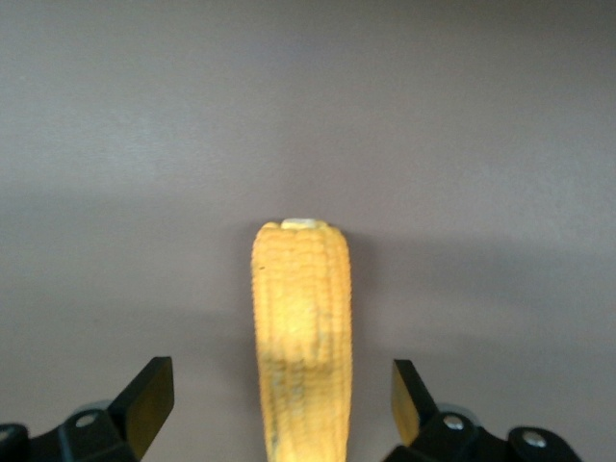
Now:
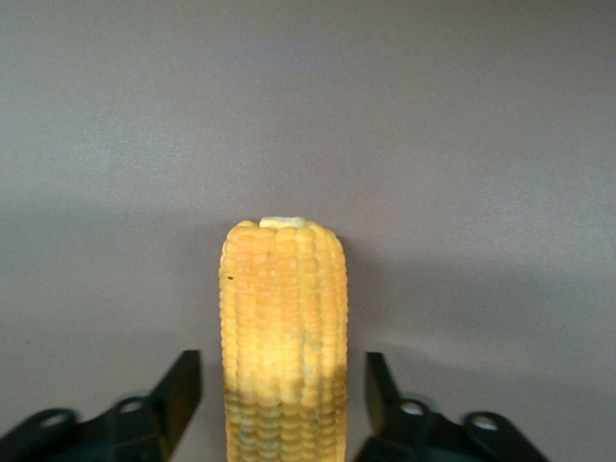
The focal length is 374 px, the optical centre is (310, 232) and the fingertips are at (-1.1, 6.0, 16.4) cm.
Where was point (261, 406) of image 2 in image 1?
[288, 362]
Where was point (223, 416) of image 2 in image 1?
[258, 372]
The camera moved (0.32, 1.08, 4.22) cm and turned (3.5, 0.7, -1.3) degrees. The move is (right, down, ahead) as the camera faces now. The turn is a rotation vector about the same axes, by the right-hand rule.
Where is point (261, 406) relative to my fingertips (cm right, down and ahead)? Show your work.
In image 1: (288, 362)
Lens distortion: small
With the camera's turn undone = (288, 362) rotated by (-3.5, -0.7, 1.3) degrees = (280, 388)
Disparity in x = 280 − 261 = 19 px
Pixels from centre = 280 − 310 = -30 px
Depth = (focal length × move right − pixels from centre × move ahead) ÷ disparity = (374 × 0.32 − (-30) × 4.22) ÷ 19 = (119.68 − (-126.6)) ÷ 19 = 246.28 ÷ 19 = 13.0 cm
Right of the camera = (x − centre x) × depth ÷ focal length = (261 − 310) × 13.0 ÷ 374 = -1.7 cm
Down from the camera = (y − centre y) × depth ÷ focal length = (406 − 232) × 13.0 ÷ 374 = 6.0 cm
Offset = (right, down, depth) − fingertips = (-1.7, 6.0, 13.0) − (-1.1, 6.0, 16.4) = (-0.6, 0.0, -3.4) cm
Would closing now pinch that exact spot? maybe
